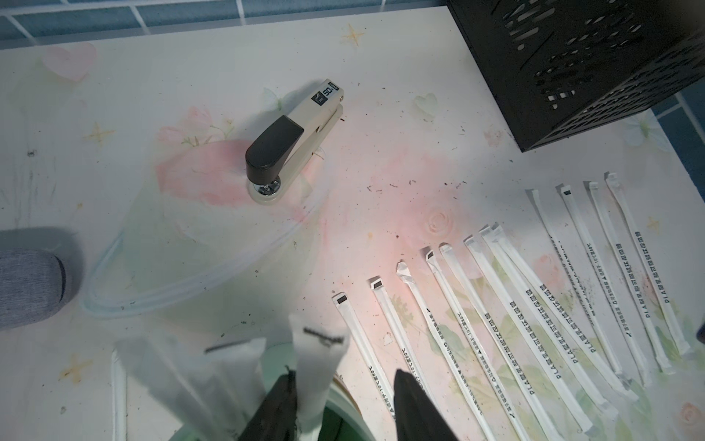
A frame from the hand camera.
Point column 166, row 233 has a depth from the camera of 9.7 in.
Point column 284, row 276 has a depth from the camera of 10.0 in.
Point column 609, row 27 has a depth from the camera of 9.2 in.
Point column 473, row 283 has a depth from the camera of 11.3 in.
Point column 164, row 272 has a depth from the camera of 9.4 in.
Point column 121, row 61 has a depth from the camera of 11.1 in.
